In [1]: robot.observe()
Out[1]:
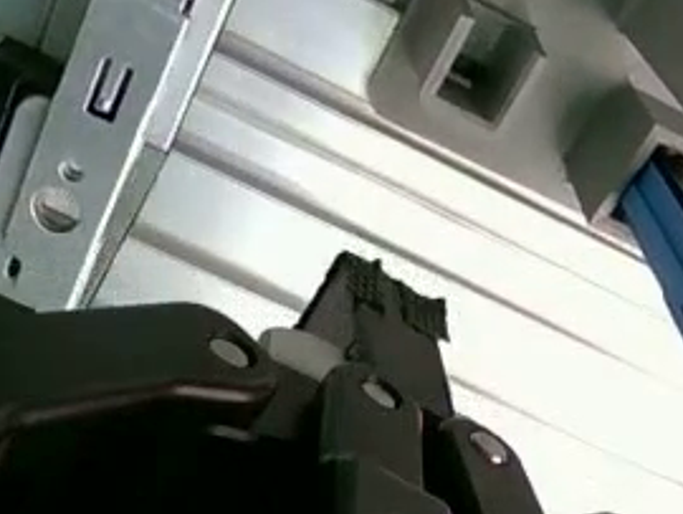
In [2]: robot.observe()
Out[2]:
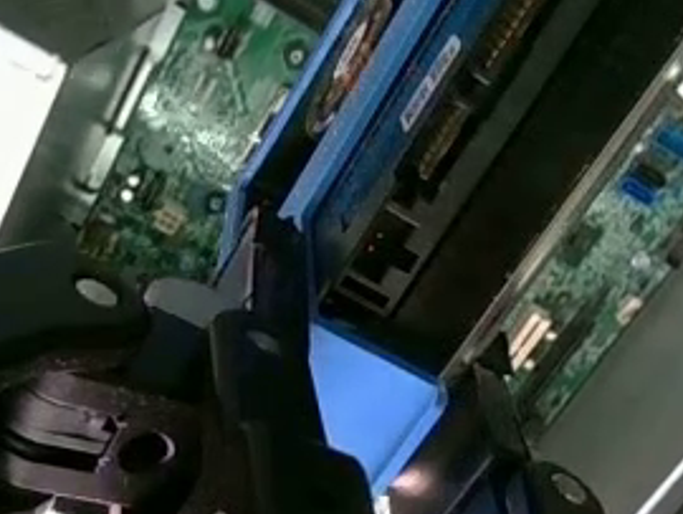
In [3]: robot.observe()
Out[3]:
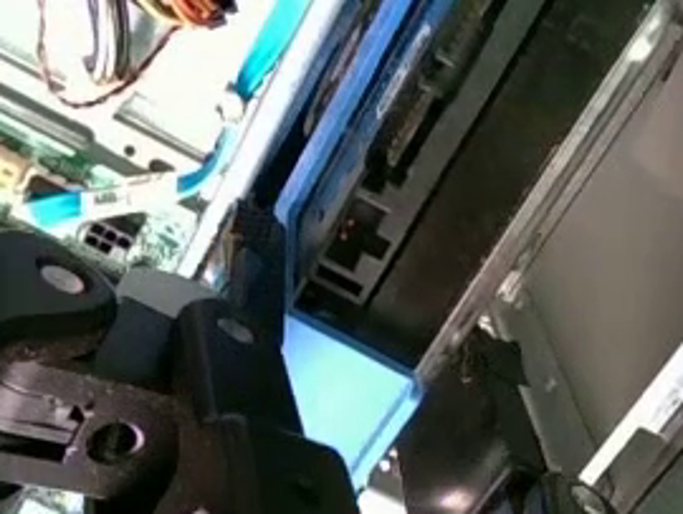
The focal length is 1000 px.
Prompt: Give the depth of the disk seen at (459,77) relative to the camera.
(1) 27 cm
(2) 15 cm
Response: (2)

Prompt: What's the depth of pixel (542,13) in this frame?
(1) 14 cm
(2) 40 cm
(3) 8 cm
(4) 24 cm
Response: (1)

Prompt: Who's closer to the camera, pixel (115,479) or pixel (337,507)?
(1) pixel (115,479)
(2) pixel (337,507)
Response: (2)

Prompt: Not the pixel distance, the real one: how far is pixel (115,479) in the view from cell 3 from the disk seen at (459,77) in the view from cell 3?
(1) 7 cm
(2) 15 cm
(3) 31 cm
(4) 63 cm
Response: (1)

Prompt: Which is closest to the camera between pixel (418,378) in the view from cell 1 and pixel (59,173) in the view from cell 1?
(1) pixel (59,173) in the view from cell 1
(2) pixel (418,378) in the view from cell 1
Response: (2)

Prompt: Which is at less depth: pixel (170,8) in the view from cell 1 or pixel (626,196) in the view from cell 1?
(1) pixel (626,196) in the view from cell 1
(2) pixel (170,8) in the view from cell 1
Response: (2)

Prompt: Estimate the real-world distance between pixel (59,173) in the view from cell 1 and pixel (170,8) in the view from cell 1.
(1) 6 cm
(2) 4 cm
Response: (2)

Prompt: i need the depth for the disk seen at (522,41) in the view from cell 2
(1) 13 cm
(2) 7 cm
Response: (1)

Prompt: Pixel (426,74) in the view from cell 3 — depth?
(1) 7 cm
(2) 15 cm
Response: (2)

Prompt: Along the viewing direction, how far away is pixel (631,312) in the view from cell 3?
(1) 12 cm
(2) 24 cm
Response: (2)

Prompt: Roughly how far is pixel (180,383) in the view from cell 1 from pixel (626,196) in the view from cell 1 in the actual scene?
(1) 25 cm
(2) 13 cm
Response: (1)

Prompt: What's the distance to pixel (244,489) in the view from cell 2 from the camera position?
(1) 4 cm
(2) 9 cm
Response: (2)

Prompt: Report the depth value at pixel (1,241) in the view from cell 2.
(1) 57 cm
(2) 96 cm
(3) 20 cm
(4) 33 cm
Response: (4)

